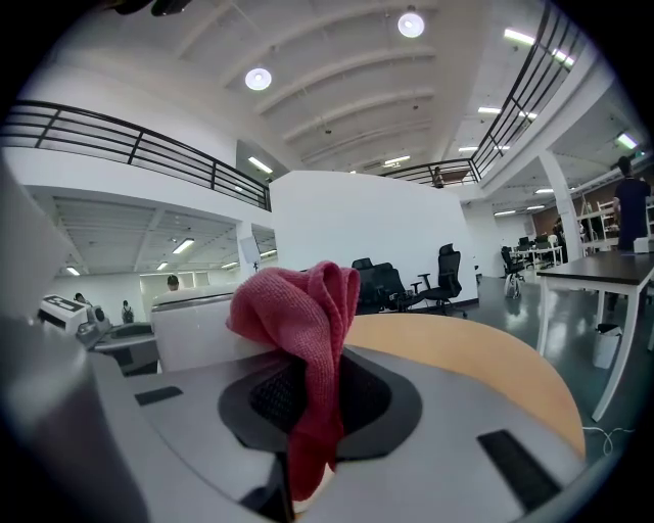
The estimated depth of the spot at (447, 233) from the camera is 2.34 m.
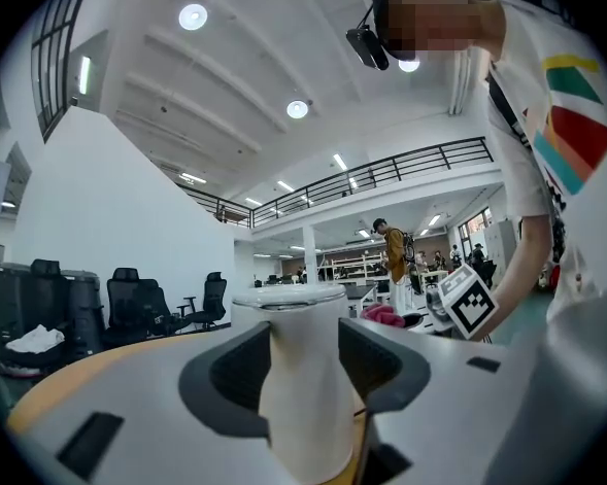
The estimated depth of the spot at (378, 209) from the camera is 3.60 m.
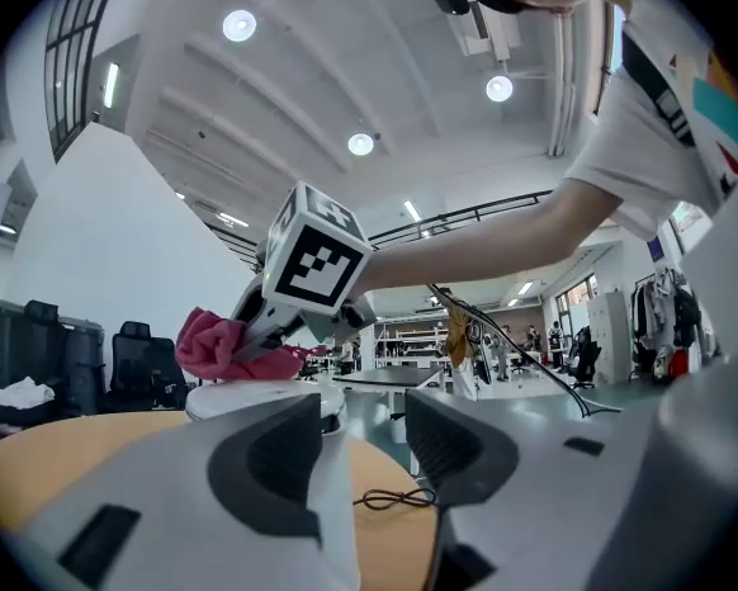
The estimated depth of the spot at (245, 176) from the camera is 5.00 m.
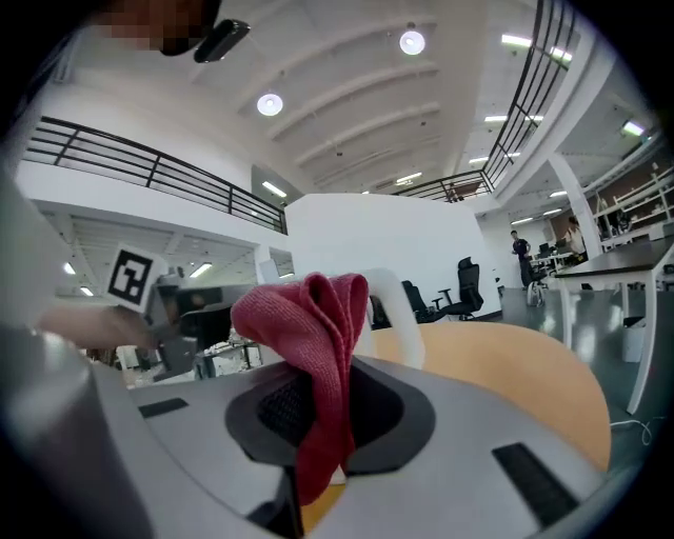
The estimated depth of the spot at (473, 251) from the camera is 2.32 m.
